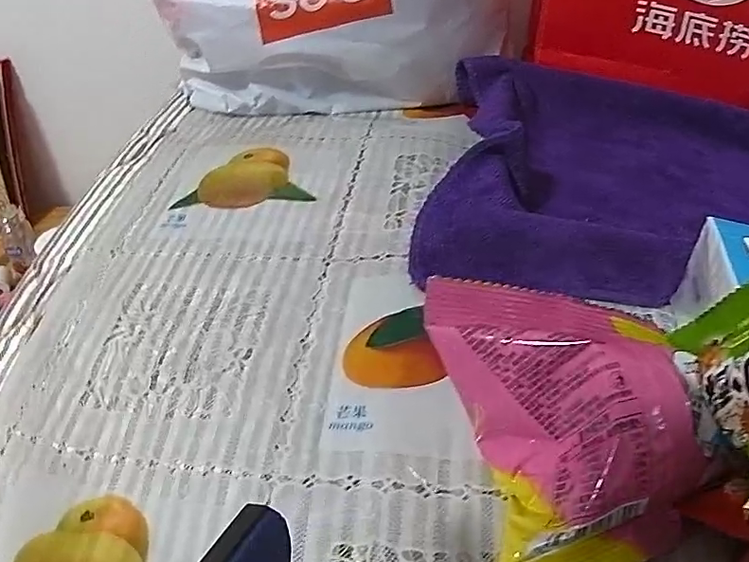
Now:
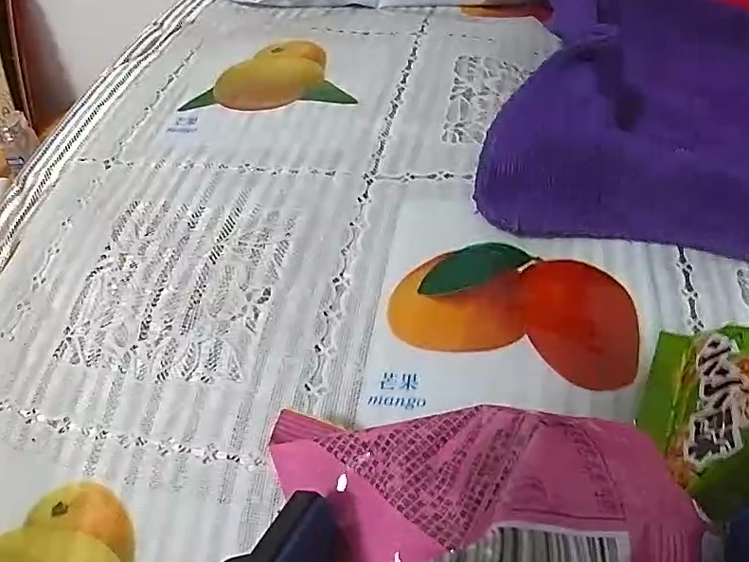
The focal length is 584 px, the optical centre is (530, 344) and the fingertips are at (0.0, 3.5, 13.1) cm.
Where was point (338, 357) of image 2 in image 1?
[305, 396]
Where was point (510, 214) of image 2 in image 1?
[438, 283]
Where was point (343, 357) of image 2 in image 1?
[309, 396]
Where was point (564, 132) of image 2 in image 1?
[477, 215]
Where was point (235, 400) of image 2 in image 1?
[227, 430]
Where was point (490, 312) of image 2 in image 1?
[423, 357]
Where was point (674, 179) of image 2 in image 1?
[571, 246]
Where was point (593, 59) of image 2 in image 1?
[501, 151]
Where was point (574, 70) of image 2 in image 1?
[485, 162]
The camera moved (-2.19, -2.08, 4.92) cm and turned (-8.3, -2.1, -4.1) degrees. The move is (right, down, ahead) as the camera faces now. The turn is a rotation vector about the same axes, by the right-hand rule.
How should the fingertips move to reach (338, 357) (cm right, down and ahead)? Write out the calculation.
In image 1: (305, 396)
Lens distortion: small
Corrected for the turn = (305, 396) rotated by (8.3, 2.1, 4.1) degrees = (329, 296)
Parallax in y = 296 - 357 = -61 px
Pixels from centre = 296 - 344 = -48 px
Depth = (focal length * move down - pixels from centre * move ahead) / parallax = (584 * (-2.08) - (-48) * 4.92) / (-61) = (-1214.72 - (-236.16)) / (-61) = -978.56 / (-61) = 16.0 cm
Right of the camera: about -5.5 cm
Down from the camera: about 0.4 cm
Offset = (right, down, depth) - fingertips = (-5.5, 0.4, 16.0) - (0.0, 3.5, 13.1) = (-5.5, -3.1, 2.9) cm
Would the fingertips close on that exact spot? no
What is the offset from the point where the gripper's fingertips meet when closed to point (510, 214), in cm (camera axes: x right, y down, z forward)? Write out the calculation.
In image 1: (438, 283)
Lens distortion: small
Corrected for the turn = (438, 283) rotated by (8.3, 2.1, 4.1) degrees = (465, 190)
Parallax in x = 465 - 510 = -45 px
Pixels from centre = 465 - 530 = -65 px
Depth = (focal length * move right - pixels from centre * move ahead) / parallax = (584 * (-2.19) - (-65) * 4.92) / (-45) = (-1278.96 - (-319.8)) / (-45) = -959.16 / (-45) = 21.3 cm
Right of the camera = (x - centre x) * depth / focal length = (510 - 530) * 21.3 / 584 = -0.7 cm
Down from the camera = (y - centre y) * depth / focal length = (214 - 344) * 21.3 / 584 = -4.7 cm
Offset = (right, down, depth) - fingertips = (-0.7, -4.7, 21.3) - (0.0, 3.5, 13.1) = (-0.7, -8.2, 8.2) cm
Would the fingertips close on that exact spot? no
